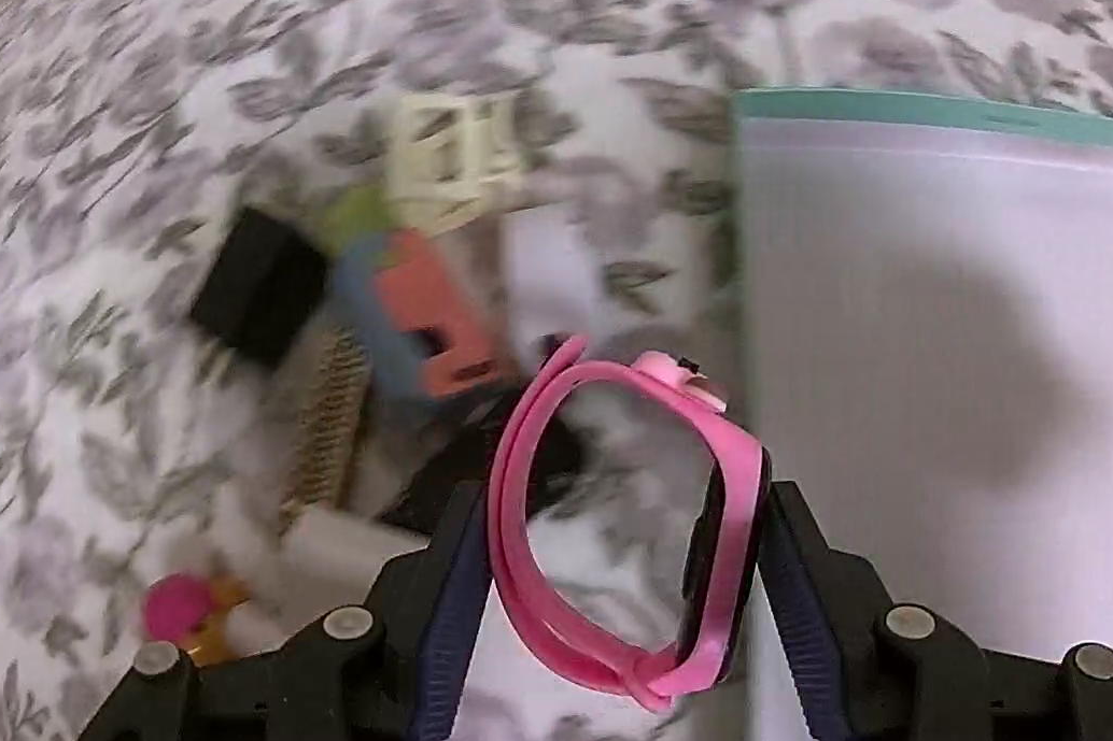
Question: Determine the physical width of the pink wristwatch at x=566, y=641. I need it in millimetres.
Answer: Somewhere near 49 millimetres.

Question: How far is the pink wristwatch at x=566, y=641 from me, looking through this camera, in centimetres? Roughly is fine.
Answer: Roughly 11 centimetres.

